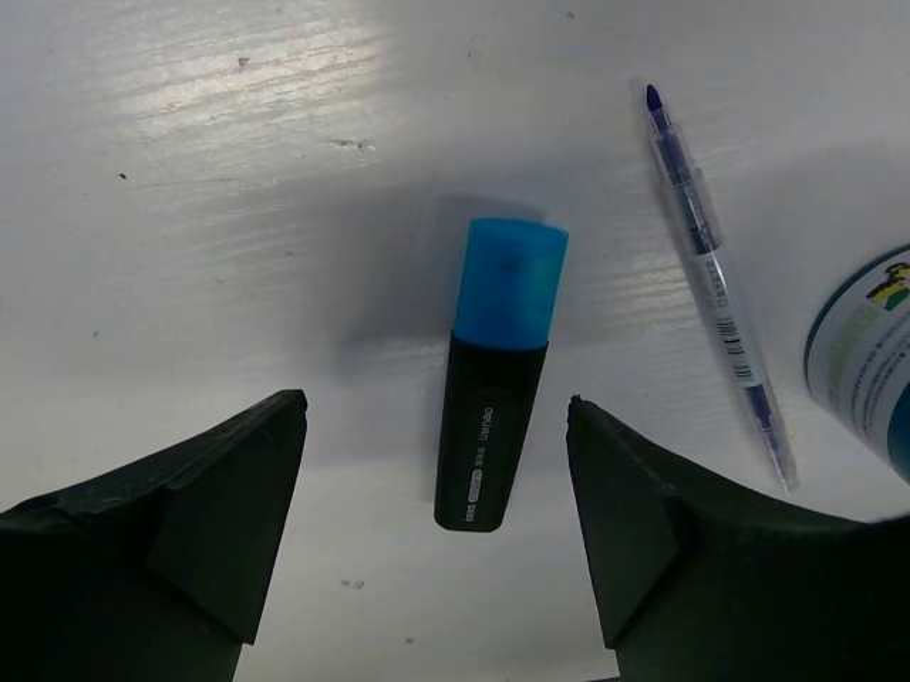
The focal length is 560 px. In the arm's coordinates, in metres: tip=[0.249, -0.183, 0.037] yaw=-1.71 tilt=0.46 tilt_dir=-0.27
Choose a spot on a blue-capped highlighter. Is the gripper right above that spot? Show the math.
Blue-capped highlighter: pixel (498, 377)
Where the gripper would land: (430, 367)
Error right in the picture ≈ 0.019 m
Error up in the picture ≈ 0.005 m
Picture right, in the arm's axes = (cos(yaw), sin(yaw)) = (cos(-1.71), sin(-1.71)) = (-0.139, -0.990)
Picture up, in the arm's axes = (-sin(yaw), cos(yaw)) = (0.990, -0.139)
Move = error right × picture right + error up × picture up = 0.019 × (-0.139, -0.990) + 0.005 × (0.990, -0.139) = (0.002, -0.020) m
Goal = tip + move = (0.249, -0.183) + (0.002, -0.020) = (0.251, -0.203) m
Length of the move = √(0.002² + (-0.020)²) = 0.02010 m
Lined up (within 0.02 m)? 0.02010 ≥ 0.02, so no
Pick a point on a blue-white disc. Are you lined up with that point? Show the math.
Blue-white disc: pixel (868, 363)
Where the gripper would land: (430, 367)
Error right in the picture ≈ 0.117 m
Error up in the picture ≈ 0.012 m
Picture right, in the arm's axes = (cos(yaw), sin(yaw)) = (cos(-1.71), sin(-1.71)) = (-0.139, -0.990)
Picture up, in the arm's axes = (-sin(yaw), cos(yaw)) = (0.990, -0.139)
Move = error right × picture right + error up × picture up = 0.117 × (-0.139, -0.990) + 0.012 × (0.990, -0.139) = (-0.004, -0.117) m
Goal = tip + move = (0.249, -0.183) + (-0.004, -0.117) = (0.245, -0.300) m
Length of the move = √((-0.004)² + (-0.117)²) = 0.117 m
Lined up (within 0.02 m)? 0.117 ≥ 0.02, so no
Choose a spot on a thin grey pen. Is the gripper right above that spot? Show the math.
Thin grey pen: pixel (711, 277)
Where the gripper would land: (430, 367)
Error right in the picture ≈ 0.080 m
Error up in the picture ≈ 0.030 m
Picture right, in the arm's axes = (cos(yaw), sin(yaw)) = (cos(-1.71), sin(-1.71)) = (-0.139, -0.990)
Picture up, in the arm's axes = (-sin(yaw), cos(yaw)) = (0.990, -0.139)
Move = error right × picture right + error up × picture up = 0.080 × (-0.139, -0.990) + 0.030 × (0.990, -0.139) = (0.019, -0.083) m
Goal = tip + move = (0.249, -0.183) + (0.019, -0.083) = (0.268, -0.266) m
Length of the move = √(0.019² + (-0.083)²) = 0.085 m
Lined up (within 0.02 m)? 0.085 ≥ 0.02, so no
